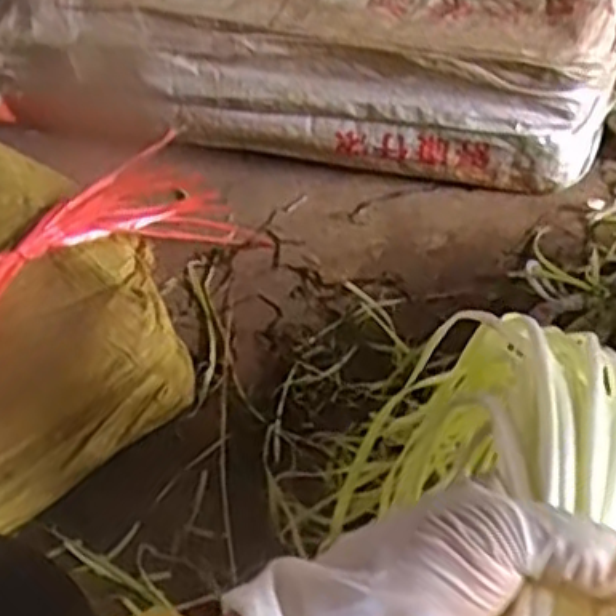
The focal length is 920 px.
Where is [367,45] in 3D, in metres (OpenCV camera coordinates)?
(0.057, -0.254, 0.881)

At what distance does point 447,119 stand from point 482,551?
2.244 feet

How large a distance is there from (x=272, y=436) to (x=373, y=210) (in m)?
0.298

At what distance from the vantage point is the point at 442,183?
3.213 feet

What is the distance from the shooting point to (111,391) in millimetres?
689

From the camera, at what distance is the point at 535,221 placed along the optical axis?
3.096ft

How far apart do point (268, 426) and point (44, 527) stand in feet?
0.650

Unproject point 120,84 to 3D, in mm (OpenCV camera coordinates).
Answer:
(-222, -266, 1080)

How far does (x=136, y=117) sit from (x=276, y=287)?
370mm

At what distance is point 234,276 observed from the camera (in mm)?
921

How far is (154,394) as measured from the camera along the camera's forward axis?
0.751 metres

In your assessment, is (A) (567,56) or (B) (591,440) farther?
(A) (567,56)

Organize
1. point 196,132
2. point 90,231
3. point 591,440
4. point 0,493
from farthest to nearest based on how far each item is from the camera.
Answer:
point 196,132 > point 90,231 > point 0,493 > point 591,440

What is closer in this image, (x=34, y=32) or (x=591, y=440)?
(x=591, y=440)

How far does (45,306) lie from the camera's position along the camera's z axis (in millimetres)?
739

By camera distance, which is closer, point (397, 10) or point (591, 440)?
point (591, 440)

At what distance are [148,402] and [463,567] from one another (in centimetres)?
49.9

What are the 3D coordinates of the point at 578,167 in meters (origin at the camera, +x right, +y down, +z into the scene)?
(0.284, -0.148, 0.957)

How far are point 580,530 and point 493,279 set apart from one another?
2.056ft

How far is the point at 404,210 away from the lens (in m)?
0.964

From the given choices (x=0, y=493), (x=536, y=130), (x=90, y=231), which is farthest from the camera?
(x=536, y=130)

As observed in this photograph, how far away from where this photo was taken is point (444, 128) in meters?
0.920

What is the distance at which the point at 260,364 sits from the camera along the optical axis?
0.844 m
